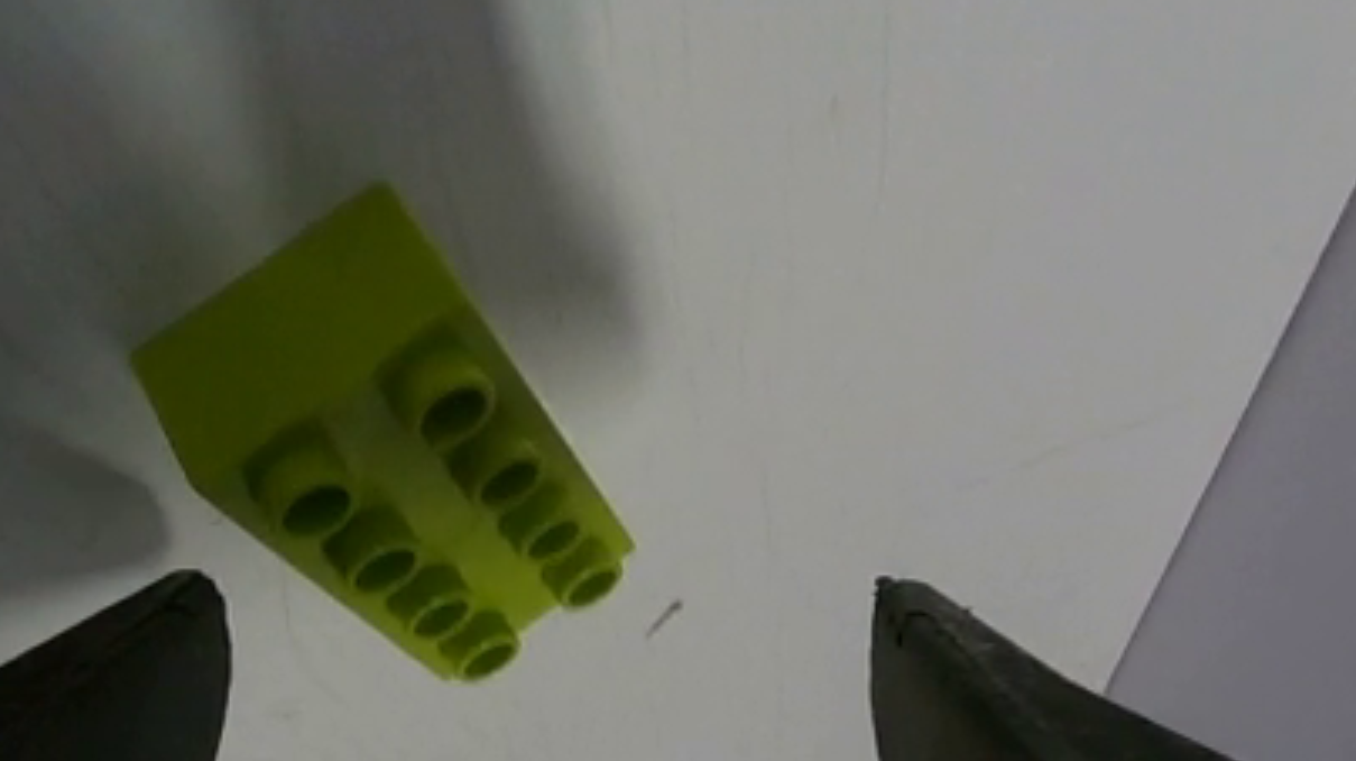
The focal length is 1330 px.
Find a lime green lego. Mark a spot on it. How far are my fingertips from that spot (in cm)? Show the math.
Where the fingertips would meet: pixel (542, 606), depth ~ 14.9 cm
Lime green lego: pixel (341, 402), depth ~ 12.7 cm
Forward = object depth - fingertip depth = 12.7 - 14.9 = -2.2 cm
Right of the fingertips ~ -1.8 cm
Down from the fingertips ~ -2.2 cm
Straight-line distance = sqrt(forward**2 + right**2 + down**2) = sqrt((-2.2)**2 + (-1.8)**2 + (-2.2)**2) = 3.6 cm
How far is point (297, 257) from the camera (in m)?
0.13
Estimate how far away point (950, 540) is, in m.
0.29
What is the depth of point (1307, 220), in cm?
26.7
